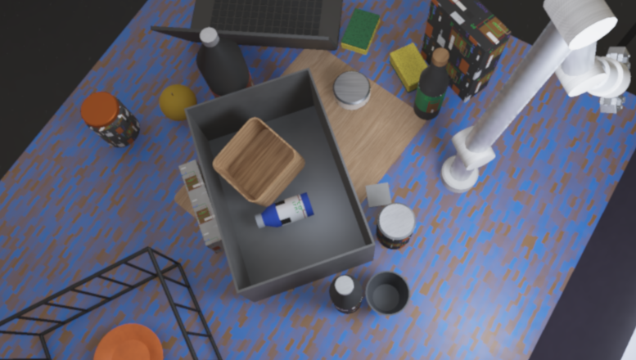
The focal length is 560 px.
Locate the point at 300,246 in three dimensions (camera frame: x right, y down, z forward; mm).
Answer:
(-36, 140, 1175)

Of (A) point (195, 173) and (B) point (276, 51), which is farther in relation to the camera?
(B) point (276, 51)

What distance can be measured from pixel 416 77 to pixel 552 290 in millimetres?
531

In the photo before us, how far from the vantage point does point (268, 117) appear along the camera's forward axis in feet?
4.106

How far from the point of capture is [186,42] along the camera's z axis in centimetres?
135.0

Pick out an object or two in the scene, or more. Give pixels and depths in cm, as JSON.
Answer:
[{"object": "can", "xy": [351, 90], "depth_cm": 124.1}, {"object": "sponge", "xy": [408, 65], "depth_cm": 124.9}, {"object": "box", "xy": [201, 204], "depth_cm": 112.9}, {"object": "laptop", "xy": [267, 15], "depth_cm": 134.3}]

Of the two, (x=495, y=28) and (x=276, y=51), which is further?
(x=276, y=51)

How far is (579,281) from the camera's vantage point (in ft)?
3.421

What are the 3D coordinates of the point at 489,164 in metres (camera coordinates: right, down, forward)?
(0.373, -0.033, 1.204)

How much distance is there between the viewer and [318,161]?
1.230 metres

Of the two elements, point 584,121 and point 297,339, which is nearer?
point 297,339

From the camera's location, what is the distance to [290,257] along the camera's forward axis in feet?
3.838

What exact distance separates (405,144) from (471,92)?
18.4cm

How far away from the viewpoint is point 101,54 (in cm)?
230.6

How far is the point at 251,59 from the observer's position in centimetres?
132.4

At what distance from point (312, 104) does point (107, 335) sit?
0.648m

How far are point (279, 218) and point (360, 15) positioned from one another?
1.712ft

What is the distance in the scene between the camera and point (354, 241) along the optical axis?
1.170 meters
